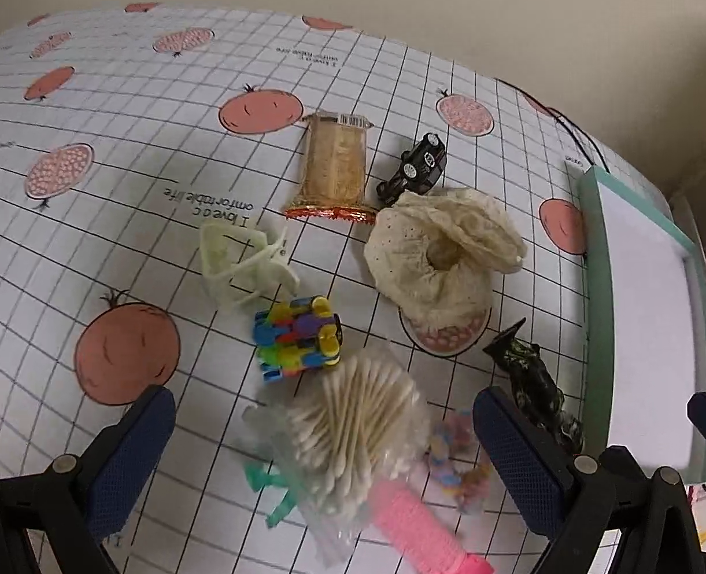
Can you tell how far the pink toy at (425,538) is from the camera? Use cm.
Roughly 14.4 centimetres.

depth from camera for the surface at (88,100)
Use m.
About 0.242 metres.

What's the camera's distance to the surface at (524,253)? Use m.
Roughly 0.210 metres from the viewpoint.

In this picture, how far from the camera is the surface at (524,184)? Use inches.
The camera is 11.5 inches from the surface at (524,184).

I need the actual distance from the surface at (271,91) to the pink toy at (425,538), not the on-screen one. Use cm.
Roughly 34.8 centimetres.

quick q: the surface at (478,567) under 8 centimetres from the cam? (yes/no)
no

